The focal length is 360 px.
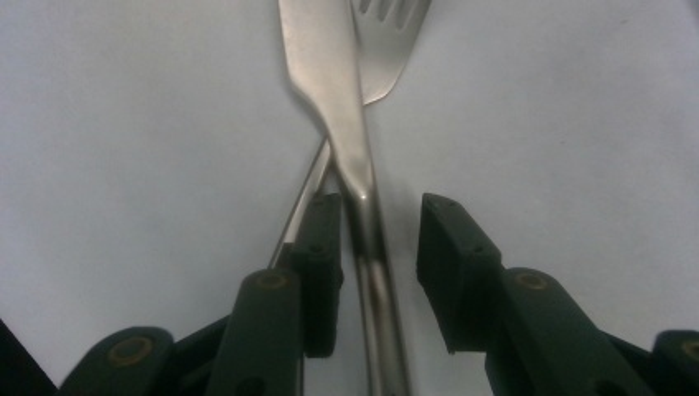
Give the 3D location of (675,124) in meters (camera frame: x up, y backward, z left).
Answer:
(0.023, -0.114, -0.104)

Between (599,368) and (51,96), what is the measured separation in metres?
0.149

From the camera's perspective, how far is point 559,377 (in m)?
0.046

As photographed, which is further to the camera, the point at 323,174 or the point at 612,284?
the point at 612,284

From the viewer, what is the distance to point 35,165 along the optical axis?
0.112 metres

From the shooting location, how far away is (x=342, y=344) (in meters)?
0.112

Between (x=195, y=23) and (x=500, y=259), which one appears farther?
(x=195, y=23)

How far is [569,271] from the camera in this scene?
0.119 m

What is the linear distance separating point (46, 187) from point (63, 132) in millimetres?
18

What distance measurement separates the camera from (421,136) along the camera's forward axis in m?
0.113

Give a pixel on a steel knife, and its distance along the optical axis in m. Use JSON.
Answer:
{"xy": [330, 81], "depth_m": 0.091}

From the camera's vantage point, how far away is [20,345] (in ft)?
0.391

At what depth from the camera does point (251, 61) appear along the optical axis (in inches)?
4.30

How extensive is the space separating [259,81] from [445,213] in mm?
69

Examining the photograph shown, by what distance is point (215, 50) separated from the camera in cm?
10.9

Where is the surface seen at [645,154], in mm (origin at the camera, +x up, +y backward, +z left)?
(14, -115, -96)

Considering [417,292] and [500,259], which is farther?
[417,292]

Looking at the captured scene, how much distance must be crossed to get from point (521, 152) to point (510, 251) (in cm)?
3.2

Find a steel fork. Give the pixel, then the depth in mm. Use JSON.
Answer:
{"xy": [396, 32], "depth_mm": 107}
